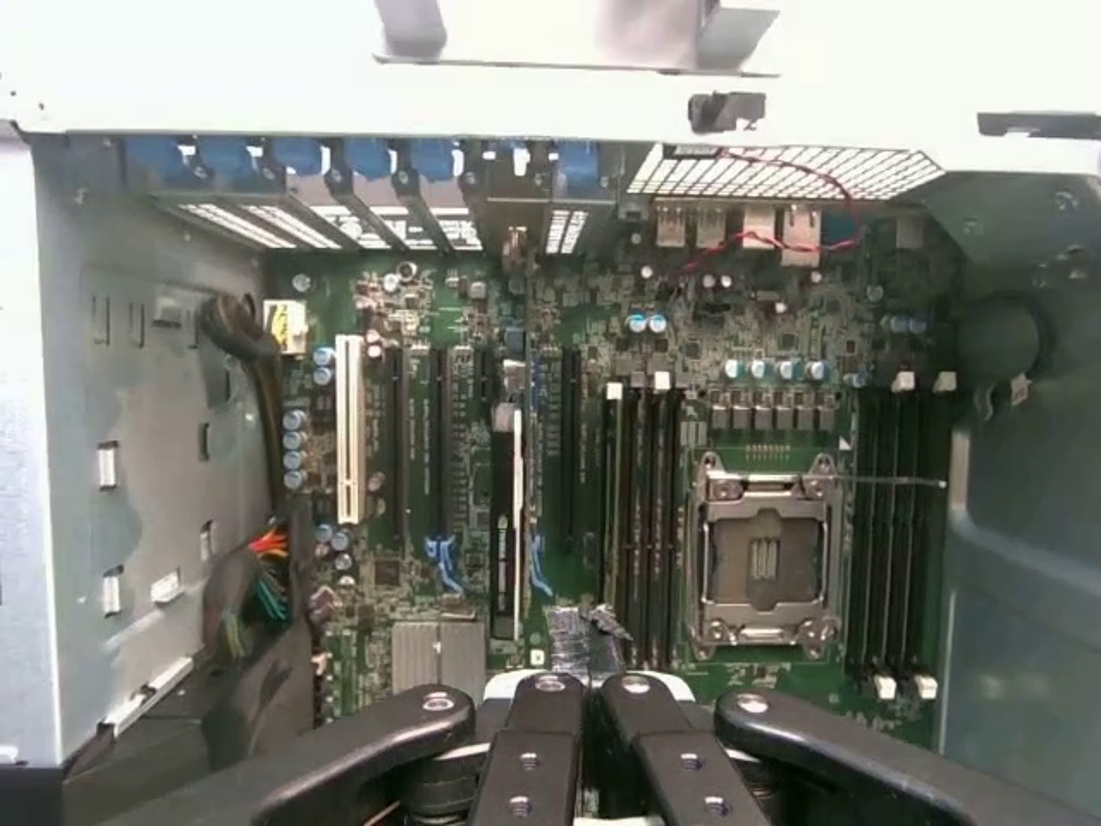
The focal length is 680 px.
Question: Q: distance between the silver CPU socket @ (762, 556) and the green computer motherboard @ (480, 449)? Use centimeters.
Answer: 14.6 centimetres

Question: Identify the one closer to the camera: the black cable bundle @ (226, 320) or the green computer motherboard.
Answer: the black cable bundle

